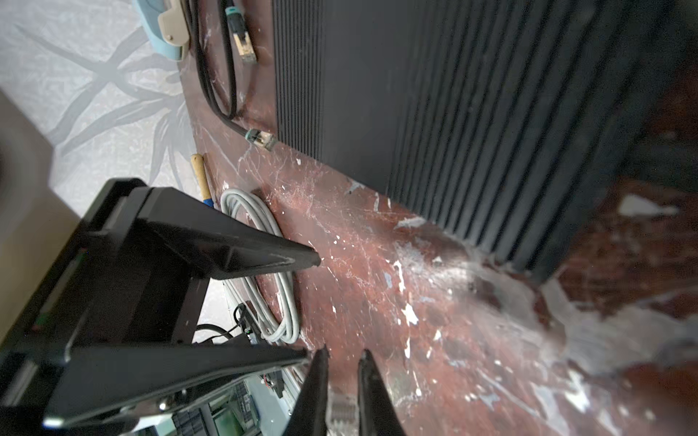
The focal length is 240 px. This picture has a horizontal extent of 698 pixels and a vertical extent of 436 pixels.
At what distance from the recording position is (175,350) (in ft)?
0.293

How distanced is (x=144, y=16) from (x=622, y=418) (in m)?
0.546

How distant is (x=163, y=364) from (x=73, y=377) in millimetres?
24

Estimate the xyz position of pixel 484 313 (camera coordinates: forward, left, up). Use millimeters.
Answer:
(98, -57, -35)

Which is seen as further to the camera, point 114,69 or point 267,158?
point 114,69

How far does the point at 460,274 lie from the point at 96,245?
15.2cm

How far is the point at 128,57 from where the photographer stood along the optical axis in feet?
1.663

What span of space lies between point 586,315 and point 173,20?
513 millimetres

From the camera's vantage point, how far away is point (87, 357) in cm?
8.2

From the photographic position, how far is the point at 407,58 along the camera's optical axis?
7.0cm

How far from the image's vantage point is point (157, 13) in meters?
0.348

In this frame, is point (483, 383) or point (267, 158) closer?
point (483, 383)

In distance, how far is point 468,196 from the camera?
0.212 feet

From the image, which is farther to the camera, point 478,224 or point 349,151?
point 349,151

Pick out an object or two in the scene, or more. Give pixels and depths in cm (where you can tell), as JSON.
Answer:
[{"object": "switch", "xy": [472, 113], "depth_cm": 5.9}, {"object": "plug", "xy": [342, 410]}]

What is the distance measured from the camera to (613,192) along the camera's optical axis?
62mm

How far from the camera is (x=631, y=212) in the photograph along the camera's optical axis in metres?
0.061

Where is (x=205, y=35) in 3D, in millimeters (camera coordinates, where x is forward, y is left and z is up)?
(302, 166, 213)
